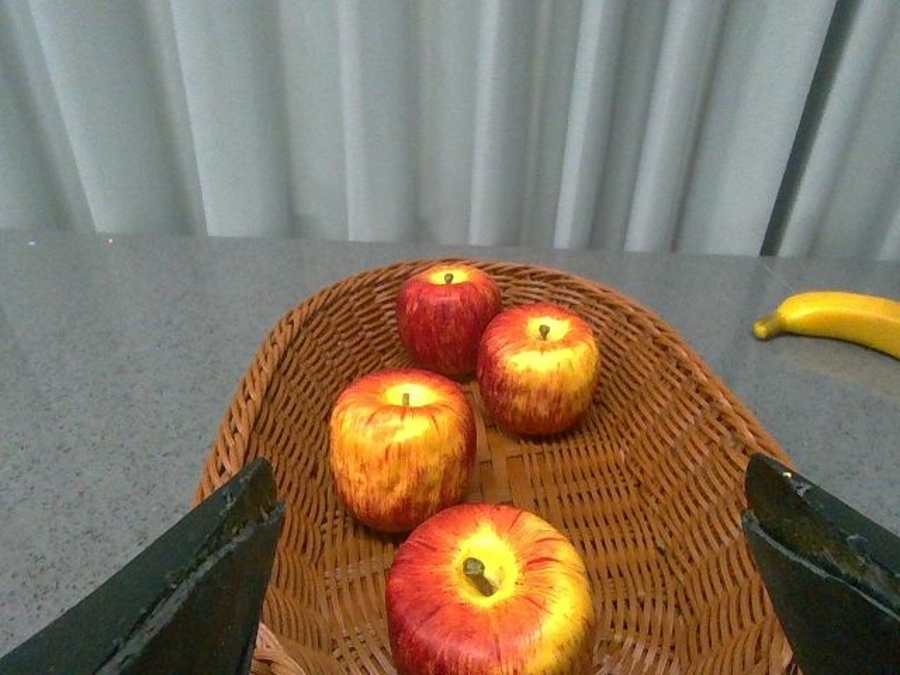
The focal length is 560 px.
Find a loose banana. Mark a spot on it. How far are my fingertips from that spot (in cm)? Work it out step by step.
Where the fingertips would meet: pixel (499, 464), depth ≈ 10.2 cm
Loose banana: pixel (837, 317), depth ≈ 45.9 cm
Forward = object depth − fingertip depth = 45.9 − 10.2 = 35.7 cm
Right of the fingertips ≈ 31.1 cm
Down from the fingertips ≈ -4.5 cm
Total distance = √(forward² + right² + down²) = √(35.7² + 31.1² + (-4.5)²) = 47.6 cm
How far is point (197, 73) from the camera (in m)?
0.565
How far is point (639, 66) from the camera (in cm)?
58.2
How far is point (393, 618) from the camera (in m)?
0.172
